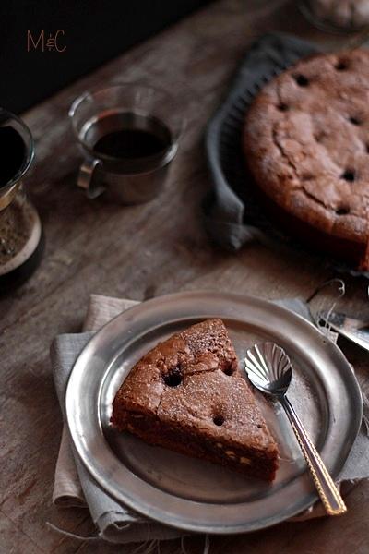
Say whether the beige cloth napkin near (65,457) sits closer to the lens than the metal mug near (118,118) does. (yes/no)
yes

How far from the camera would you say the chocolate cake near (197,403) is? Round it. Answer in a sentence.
It's roughly 79 centimetres from the lens.

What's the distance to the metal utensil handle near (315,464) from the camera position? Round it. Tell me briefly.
Depth: 77 centimetres.

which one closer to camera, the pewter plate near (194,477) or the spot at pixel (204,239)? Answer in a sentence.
The nearer one is the pewter plate near (194,477).

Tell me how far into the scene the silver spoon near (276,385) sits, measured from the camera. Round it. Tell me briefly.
Somewhere near 82 centimetres.

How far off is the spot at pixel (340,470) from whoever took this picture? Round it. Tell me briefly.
About 78 centimetres.

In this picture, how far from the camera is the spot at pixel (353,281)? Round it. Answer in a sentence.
The spot at pixel (353,281) sits about 93 centimetres away.

